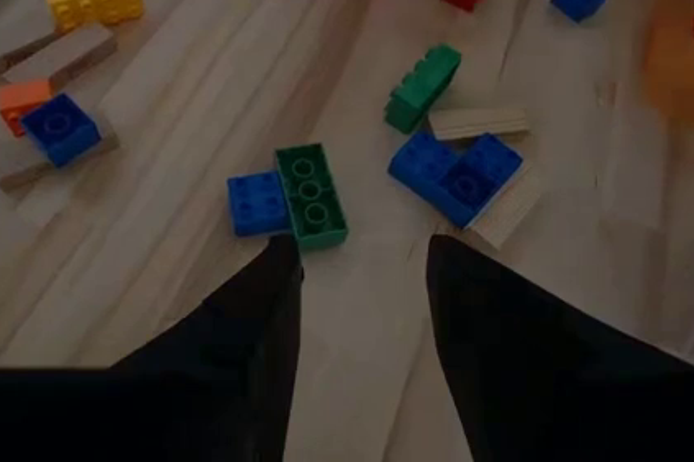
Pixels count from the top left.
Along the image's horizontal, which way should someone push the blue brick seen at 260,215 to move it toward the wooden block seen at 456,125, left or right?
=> right
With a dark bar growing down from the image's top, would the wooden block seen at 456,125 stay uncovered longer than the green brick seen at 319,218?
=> no
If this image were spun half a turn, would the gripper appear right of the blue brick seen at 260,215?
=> no
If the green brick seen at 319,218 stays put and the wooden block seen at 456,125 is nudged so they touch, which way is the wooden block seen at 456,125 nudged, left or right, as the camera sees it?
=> left
